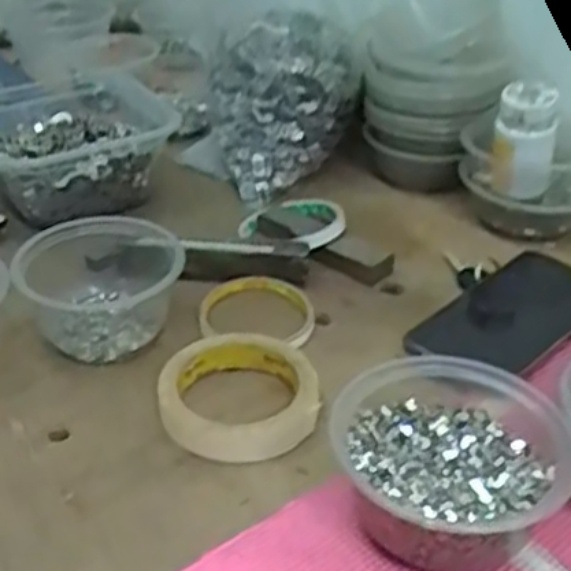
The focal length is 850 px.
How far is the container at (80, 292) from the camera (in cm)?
61.0
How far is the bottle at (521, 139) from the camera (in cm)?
66.2
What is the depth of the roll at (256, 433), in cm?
53.7
